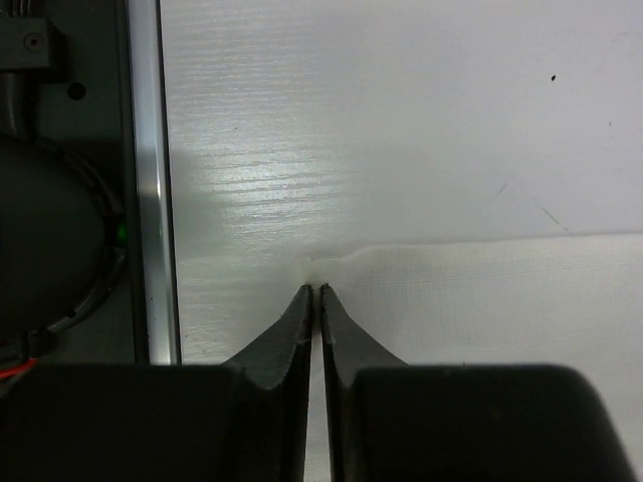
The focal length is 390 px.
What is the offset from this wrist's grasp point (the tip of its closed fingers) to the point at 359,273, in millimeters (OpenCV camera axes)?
(18, -8, 11)

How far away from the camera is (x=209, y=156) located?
156 millimetres

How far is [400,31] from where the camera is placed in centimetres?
16.3

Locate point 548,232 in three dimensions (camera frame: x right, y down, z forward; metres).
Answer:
(0.098, -0.004, 0.167)

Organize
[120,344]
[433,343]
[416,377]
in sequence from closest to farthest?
[416,377]
[120,344]
[433,343]

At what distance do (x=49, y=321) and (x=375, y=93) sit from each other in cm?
14.6

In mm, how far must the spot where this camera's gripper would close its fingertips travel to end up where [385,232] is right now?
40

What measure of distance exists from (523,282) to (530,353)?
0.100ft

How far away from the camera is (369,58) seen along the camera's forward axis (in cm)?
16.1

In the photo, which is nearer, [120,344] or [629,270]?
[120,344]

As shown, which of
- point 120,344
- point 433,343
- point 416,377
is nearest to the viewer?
point 416,377

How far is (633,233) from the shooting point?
0.170 metres

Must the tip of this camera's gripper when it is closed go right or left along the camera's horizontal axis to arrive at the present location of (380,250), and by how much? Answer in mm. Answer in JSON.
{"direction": "right", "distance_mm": 27}

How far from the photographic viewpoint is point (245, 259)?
0.156 metres

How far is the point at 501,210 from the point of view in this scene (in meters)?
0.165

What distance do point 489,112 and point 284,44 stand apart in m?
0.090

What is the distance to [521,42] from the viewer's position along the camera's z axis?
6.58 inches

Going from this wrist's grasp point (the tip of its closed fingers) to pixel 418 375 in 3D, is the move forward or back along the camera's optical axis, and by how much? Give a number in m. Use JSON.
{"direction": "back", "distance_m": 0.115}

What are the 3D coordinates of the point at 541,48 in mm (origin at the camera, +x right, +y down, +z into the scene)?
(96, -84, 168)

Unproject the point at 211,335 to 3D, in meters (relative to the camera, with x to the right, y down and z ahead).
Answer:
(-0.043, 0.037, 0.155)

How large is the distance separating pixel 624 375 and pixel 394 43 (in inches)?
6.82

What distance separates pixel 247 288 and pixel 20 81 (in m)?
0.108

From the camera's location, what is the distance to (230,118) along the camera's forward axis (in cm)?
15.7

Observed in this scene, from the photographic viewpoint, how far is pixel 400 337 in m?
0.161

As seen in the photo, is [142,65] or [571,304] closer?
[142,65]

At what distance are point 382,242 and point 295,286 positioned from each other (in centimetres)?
3.9
